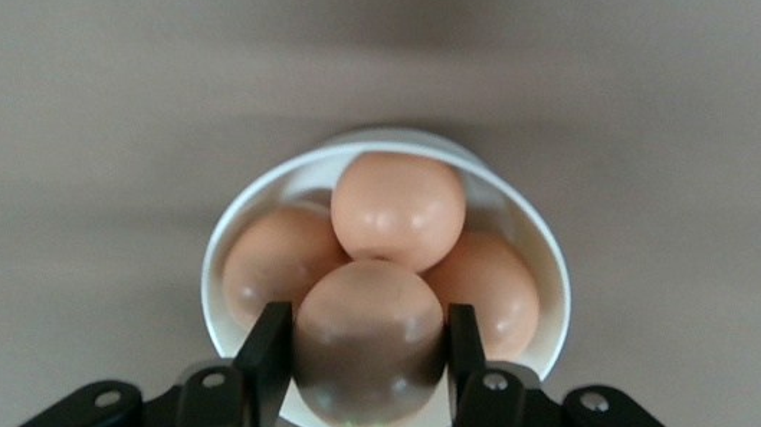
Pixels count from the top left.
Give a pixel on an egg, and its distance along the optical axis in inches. <371, 341>, 5.3 inches
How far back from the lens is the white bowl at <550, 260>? The white bowl at <550, 260> sits about 7.1 inches away.
